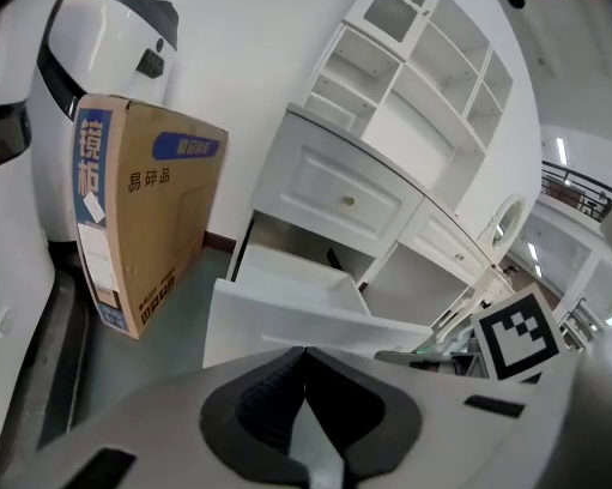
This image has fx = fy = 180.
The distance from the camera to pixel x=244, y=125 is 74.9 cm.
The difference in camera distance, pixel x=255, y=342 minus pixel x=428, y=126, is -63.8 cm.
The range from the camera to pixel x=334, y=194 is 39.9 cm.
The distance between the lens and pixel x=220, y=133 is 61.9 cm.
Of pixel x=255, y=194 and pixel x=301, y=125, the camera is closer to pixel x=301, y=125.
